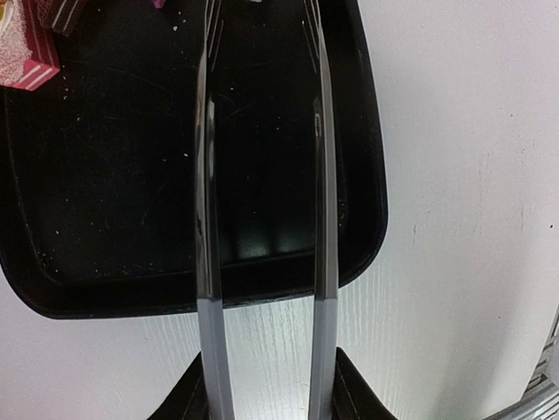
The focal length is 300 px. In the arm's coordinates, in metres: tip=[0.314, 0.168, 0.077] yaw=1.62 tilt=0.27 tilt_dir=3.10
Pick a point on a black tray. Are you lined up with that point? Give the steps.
Black tray: pixel (106, 175)
Where the gripper would land: (268, 288)
Gap right in the picture ≈ -0.093 m
Gap up in the picture ≈ 0.061 m
Picture right, in the arm's axes = (cos(yaw), sin(yaw)) = (cos(1.62), sin(1.62)) = (-0.049, 0.999)
Picture up, in the arm's axes = (-sin(yaw), cos(yaw)) = (-0.999, -0.049)
Move = gap right * picture right + gap up * picture up = -0.093 * (-0.049, 0.999) + 0.061 * (-0.999, -0.049) = (-0.056, -0.096) m
Target = tip + move = (0.314, 0.168) + (-0.056, -0.096) = (0.258, 0.072) m
Length of the move = sqrt((-0.056)^2 + (-0.096)^2) = 0.111 m
Lined up (within 0.02 m)? 0.111 >= 0.02, so no
